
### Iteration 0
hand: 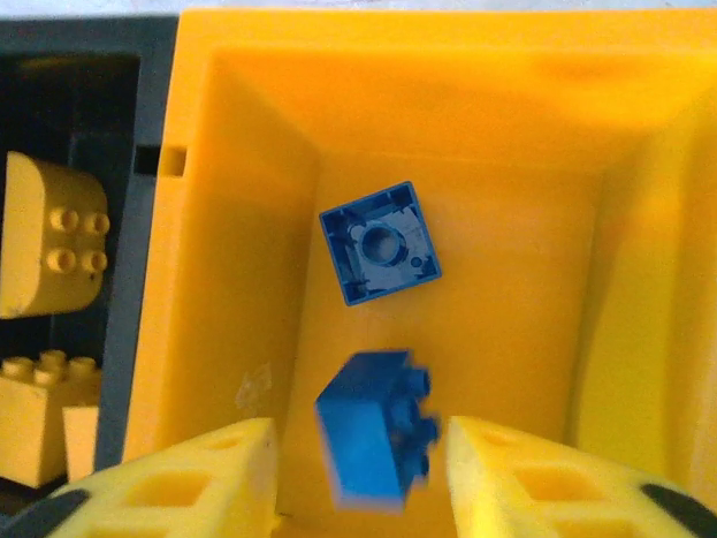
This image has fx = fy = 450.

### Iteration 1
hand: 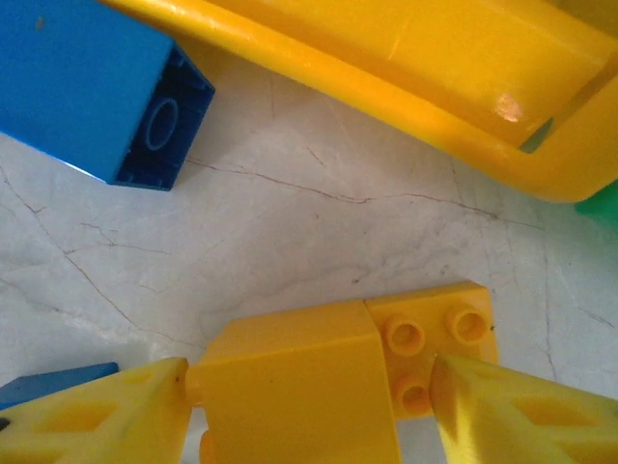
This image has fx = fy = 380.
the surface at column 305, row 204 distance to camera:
0.106 m
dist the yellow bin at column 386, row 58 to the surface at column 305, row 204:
0.048 m
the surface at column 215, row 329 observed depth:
0.109 m
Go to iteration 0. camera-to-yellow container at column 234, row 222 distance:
0.117 m
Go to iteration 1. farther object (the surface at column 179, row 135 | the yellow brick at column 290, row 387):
the surface at column 179, row 135
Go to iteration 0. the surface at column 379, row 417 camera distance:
0.115 m
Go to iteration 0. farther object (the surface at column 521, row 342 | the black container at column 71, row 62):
the surface at column 521, row 342
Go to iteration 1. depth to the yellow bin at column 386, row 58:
0.065 m
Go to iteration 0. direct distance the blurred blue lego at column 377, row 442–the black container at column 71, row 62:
0.127 m
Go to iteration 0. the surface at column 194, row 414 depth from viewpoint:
0.110 m
